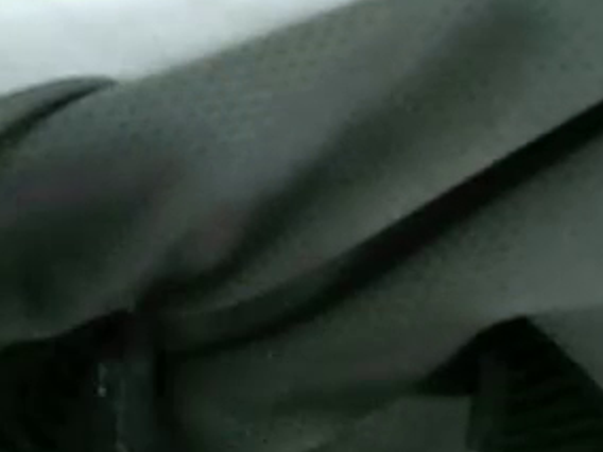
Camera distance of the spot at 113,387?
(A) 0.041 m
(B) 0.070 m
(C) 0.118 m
C
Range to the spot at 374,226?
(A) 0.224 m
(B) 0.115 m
B
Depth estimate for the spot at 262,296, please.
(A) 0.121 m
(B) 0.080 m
A
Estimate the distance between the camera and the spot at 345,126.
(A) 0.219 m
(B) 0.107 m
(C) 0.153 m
B
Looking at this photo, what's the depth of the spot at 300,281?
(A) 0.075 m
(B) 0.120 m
B
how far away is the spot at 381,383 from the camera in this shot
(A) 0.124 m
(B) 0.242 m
A
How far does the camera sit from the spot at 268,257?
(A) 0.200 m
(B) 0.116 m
B
